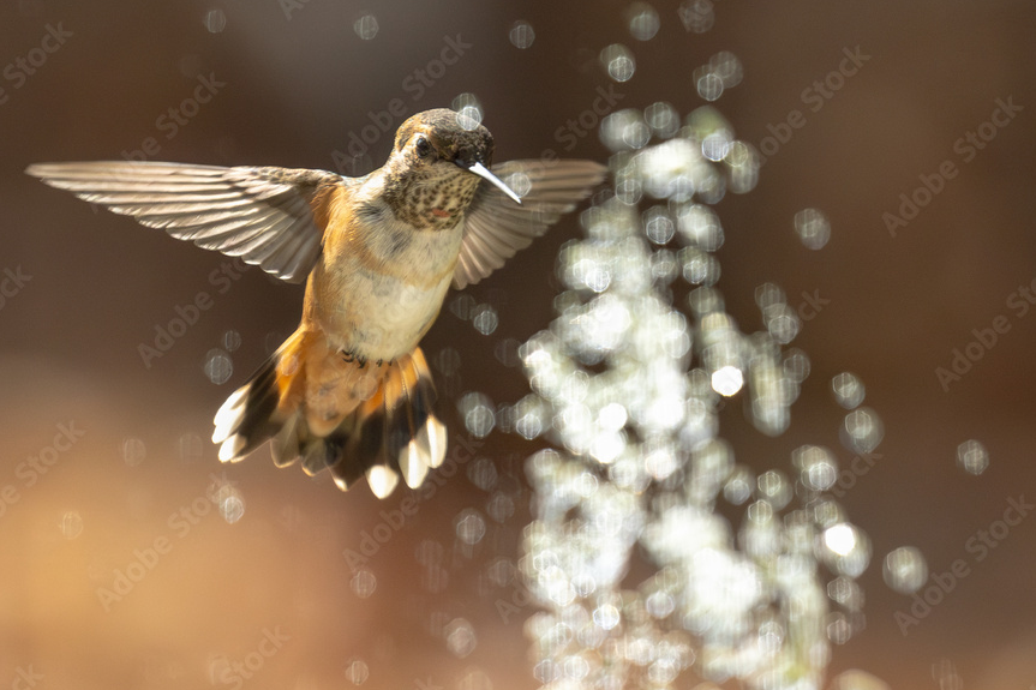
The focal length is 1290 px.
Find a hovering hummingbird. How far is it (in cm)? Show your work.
Position in the image: (348, 277)
Opposite edges: (31, 172), (603, 177)
Span in pixels = √((603 − 31)² + (177 − 172)²) = 572 px
True span ≈ 8.8 cm
Depth = focal length × true span / span in pixels = 1290 × 8.8 / 572 = 19.8 cm
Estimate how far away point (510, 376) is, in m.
0.28
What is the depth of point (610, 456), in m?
0.28
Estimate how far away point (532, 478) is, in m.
0.28
